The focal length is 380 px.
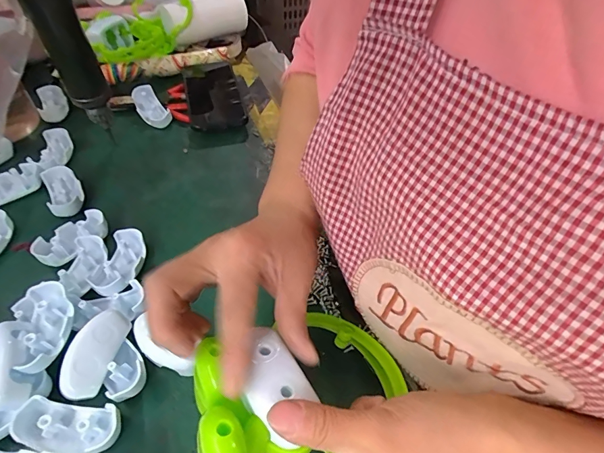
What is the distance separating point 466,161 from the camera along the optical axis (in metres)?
0.176

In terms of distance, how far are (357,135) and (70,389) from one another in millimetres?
263

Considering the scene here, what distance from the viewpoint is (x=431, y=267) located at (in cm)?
18.5

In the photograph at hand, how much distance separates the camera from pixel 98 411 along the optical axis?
0.907 feet

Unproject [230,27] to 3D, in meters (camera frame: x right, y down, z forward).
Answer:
(-0.126, -0.351, 0.667)

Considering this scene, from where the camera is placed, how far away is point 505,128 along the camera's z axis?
164 mm

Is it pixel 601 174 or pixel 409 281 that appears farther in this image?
pixel 409 281

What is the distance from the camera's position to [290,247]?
24.3cm

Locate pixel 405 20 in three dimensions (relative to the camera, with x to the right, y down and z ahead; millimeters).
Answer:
(52, -105, 192)

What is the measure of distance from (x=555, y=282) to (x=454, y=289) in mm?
41

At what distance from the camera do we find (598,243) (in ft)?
0.438

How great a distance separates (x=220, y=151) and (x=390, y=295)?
1.076 feet

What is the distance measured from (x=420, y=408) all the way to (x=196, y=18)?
660 mm

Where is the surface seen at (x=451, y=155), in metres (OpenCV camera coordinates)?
(0.071, -0.034, 0.178)

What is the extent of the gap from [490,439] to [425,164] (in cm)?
13.2

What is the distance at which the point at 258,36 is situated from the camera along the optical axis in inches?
42.23

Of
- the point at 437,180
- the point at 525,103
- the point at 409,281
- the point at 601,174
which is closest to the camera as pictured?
the point at 601,174

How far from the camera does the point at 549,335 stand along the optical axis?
0.150 meters

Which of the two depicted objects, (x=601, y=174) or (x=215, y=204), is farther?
(x=215, y=204)

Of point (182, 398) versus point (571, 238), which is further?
point (182, 398)

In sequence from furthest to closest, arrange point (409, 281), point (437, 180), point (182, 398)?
point (182, 398)
point (409, 281)
point (437, 180)

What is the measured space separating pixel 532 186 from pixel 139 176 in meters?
0.407

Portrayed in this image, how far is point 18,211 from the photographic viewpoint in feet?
1.296
